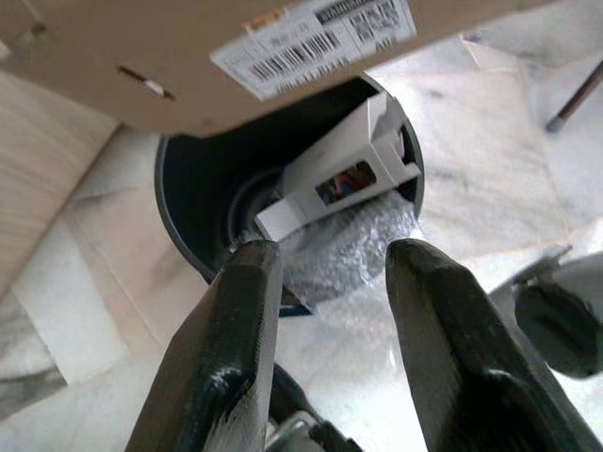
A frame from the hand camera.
> how about pixel (411, 214), is it farther than 70 cm from the camera
Answer in JSON.
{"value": false}
> How far away does the bin at (179, 217) sit from the point where this was shot, in cm? Answer in JSON.
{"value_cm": 41.5}
> From this vantage point, how far off is pixel (397, 190), in cm? Answer in JSON.
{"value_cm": 43.2}
> What is the depth value of pixel (469, 292), in cm? Answer in JSON.
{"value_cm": 6.8}
> Could you estimate how far pixel (355, 129) is from the camera, in cm? Answer in JSON.
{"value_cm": 45.4}
